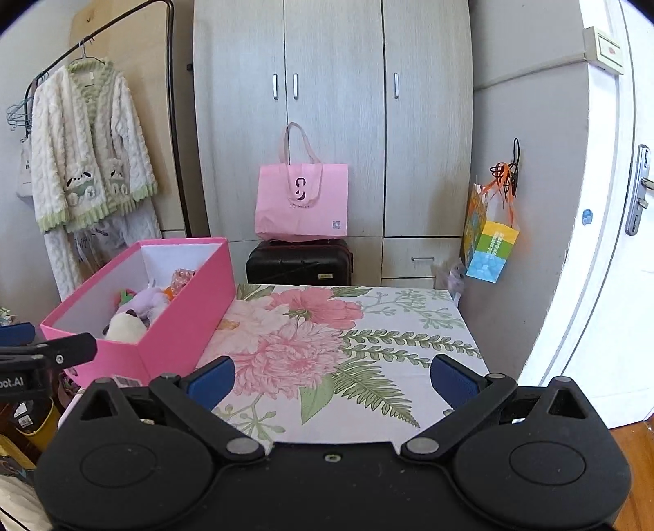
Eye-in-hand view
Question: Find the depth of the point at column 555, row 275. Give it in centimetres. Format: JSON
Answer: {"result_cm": 56.2}

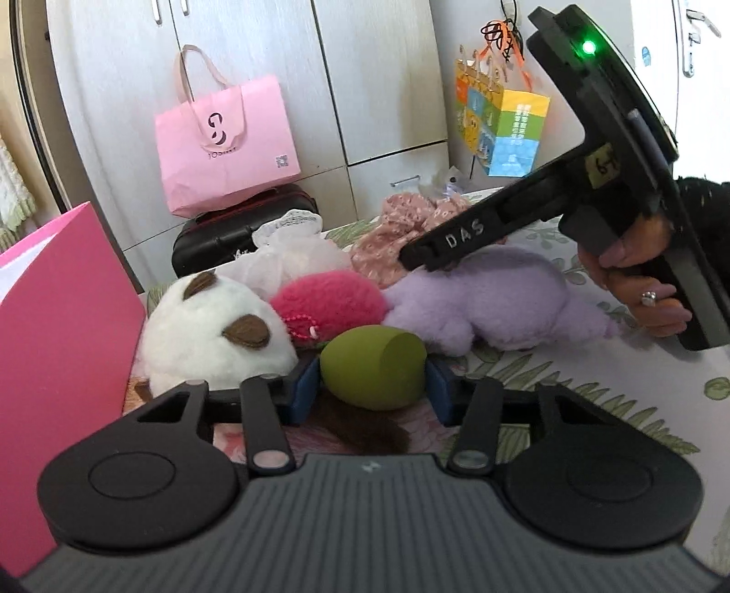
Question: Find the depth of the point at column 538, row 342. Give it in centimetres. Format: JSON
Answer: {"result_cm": 14.8}

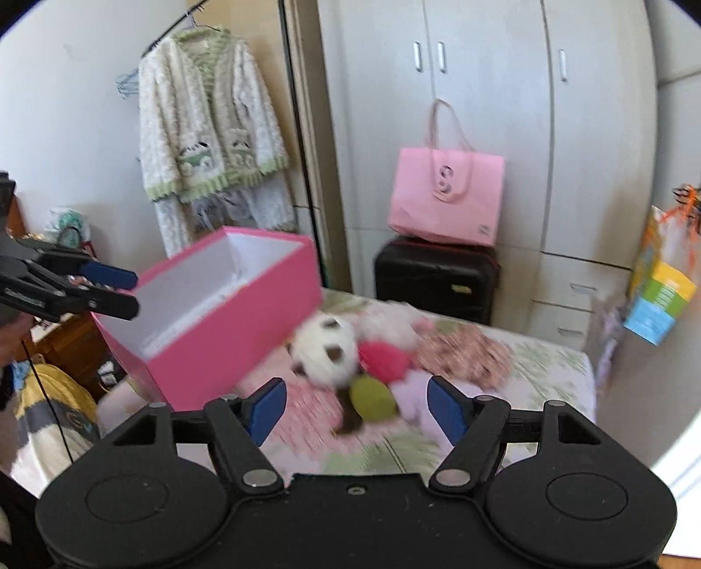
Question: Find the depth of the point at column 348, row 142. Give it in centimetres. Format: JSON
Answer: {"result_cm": 98.7}

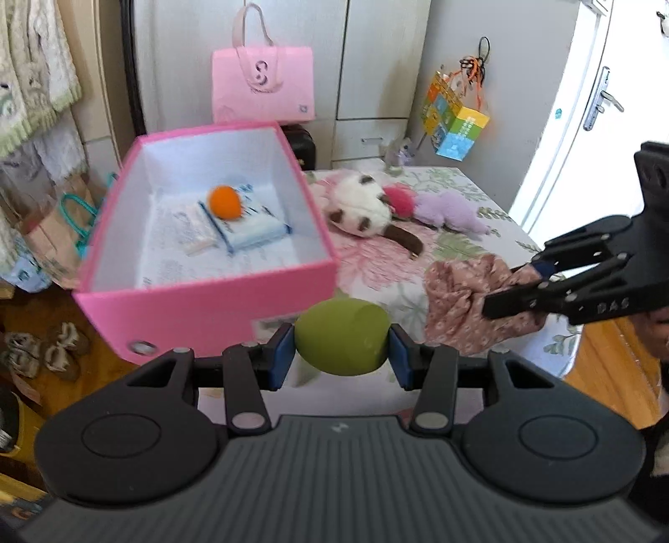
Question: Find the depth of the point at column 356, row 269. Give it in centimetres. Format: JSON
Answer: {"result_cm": 37.2}

